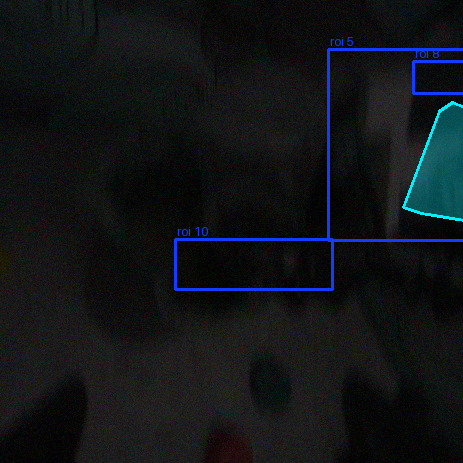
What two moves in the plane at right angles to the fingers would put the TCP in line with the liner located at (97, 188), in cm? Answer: Left: 9.0 centimeters, up: 2.9 centimeters
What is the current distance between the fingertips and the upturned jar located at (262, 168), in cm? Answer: 11.5 centimeters
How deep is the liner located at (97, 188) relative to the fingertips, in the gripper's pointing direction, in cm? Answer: 13.2 centimeters
